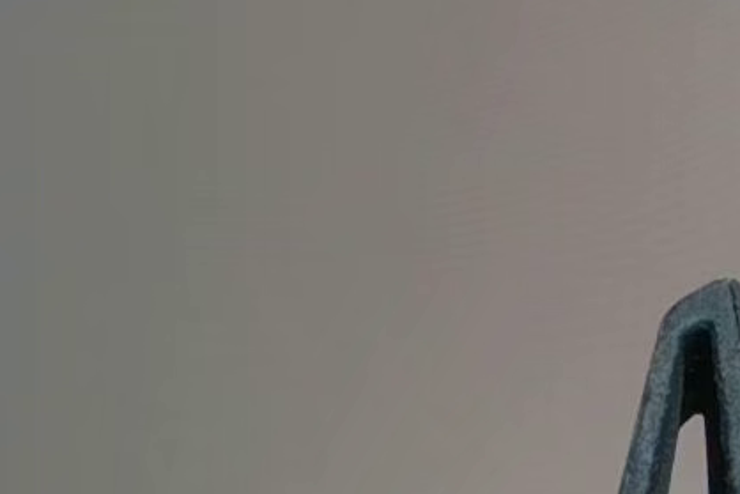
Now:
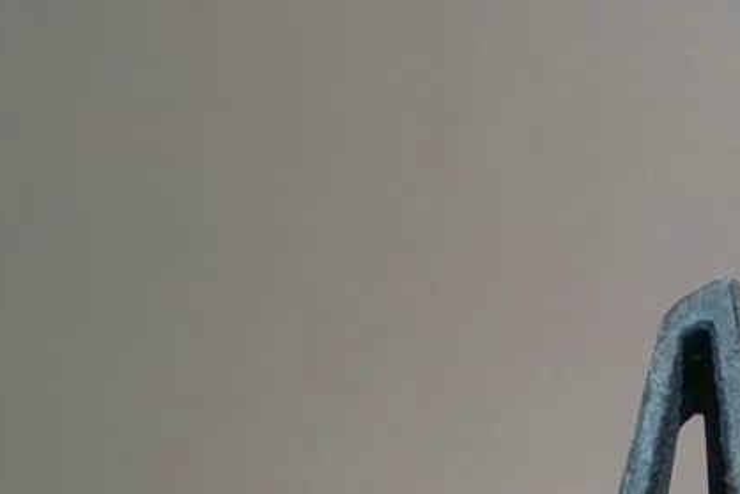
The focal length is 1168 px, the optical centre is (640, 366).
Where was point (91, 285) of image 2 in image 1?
[324, 268]
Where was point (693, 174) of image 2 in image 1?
out of view
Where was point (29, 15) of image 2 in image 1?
out of view
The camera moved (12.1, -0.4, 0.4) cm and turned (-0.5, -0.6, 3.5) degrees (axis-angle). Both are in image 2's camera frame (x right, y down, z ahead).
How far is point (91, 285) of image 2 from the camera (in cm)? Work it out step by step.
In image 1: (324, 268)
Lens distortion: small
Without the rotation = (324, 268) rotated by (0.5, 0.6, -3.5) degrees = (331, 277)
Parallax in x = 331 - 91 = 240 px
Pixels from centre = 331 - 640 = -309 px
Depth = (focal length * move right - pixels from centre * move ahead) / parallax = (1168 * 12.1 - (-309) * 0.4) / 240 = (14132.8 - (-123.6)) / 240 = 14256.4 / 240 = 59.4 cm
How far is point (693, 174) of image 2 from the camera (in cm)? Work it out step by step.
In image 1: out of view, so can't triangulate
Estimated depth ≈ 55.0 cm
